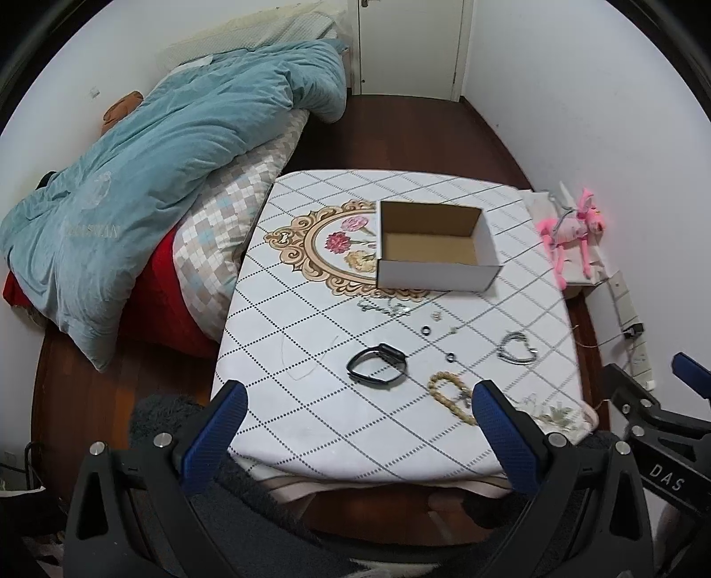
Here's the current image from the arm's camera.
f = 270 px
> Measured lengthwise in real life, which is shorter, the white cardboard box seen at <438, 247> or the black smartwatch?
black smartwatch
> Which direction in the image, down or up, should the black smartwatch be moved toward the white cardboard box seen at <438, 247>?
up
